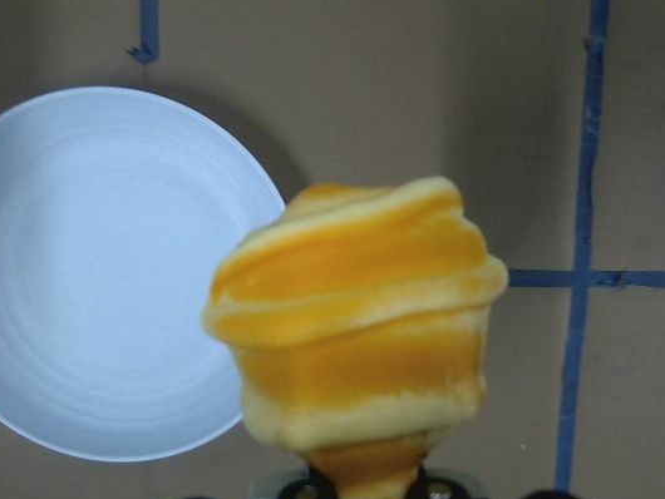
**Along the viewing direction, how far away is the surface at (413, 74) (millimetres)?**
Around 316mm.

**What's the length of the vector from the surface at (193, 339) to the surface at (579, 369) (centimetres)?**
Around 22.7cm.

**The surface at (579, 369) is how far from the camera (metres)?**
Around 0.352m.

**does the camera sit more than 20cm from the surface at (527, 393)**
Yes.

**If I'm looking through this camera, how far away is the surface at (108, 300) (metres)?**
Around 0.330m.

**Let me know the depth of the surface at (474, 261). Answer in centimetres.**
Around 11.8cm.

